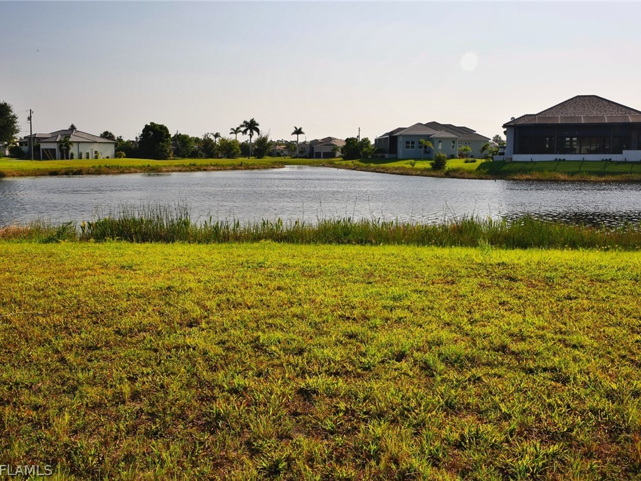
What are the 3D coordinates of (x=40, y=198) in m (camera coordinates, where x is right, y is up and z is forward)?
(-16.68, 2.52, 31.68)

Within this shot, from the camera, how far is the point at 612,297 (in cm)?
682

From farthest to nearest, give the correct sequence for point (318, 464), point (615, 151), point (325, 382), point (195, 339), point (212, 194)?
point (615, 151)
point (212, 194)
point (195, 339)
point (325, 382)
point (318, 464)

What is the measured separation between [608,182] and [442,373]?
147 ft

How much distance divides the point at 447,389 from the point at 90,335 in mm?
3648

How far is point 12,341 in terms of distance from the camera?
17.7 ft

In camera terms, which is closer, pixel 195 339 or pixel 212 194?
pixel 195 339

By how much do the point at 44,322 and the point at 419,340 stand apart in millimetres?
4116

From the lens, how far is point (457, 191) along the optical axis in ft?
117

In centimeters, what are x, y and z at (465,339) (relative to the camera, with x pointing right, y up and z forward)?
(149, -101, 531)

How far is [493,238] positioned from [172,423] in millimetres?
11052

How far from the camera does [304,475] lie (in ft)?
10.8

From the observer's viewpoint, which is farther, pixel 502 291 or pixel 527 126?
pixel 527 126

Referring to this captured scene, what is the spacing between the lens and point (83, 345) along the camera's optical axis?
5264mm

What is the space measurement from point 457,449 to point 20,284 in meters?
6.62

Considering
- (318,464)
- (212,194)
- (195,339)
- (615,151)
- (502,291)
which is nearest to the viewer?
(318,464)

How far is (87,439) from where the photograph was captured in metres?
3.72

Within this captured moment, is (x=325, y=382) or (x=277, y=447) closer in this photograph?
(x=277, y=447)

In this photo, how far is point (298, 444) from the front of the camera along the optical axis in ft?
11.9

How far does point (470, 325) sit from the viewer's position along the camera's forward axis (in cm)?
570

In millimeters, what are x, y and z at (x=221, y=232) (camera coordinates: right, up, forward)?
(-2663, 223, 14180)

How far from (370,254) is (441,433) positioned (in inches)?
266

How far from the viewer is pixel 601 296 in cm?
687
